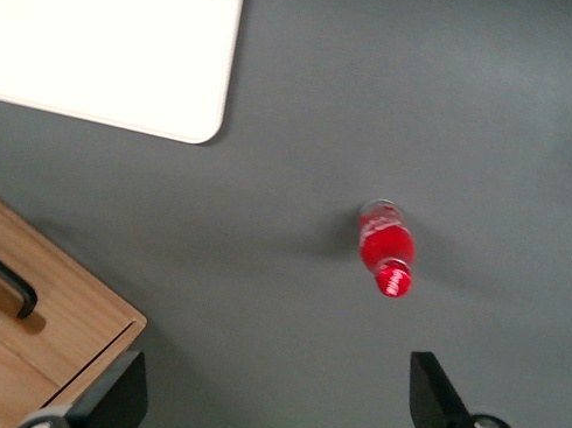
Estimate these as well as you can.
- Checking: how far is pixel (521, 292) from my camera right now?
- 53.7 centimetres.
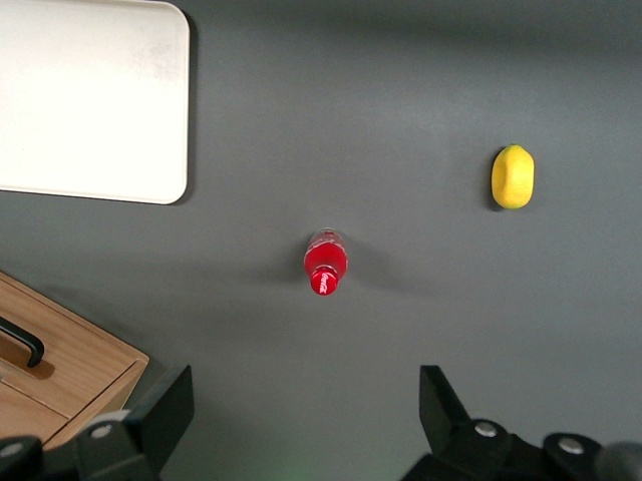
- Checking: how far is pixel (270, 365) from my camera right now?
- 61.6 centimetres.
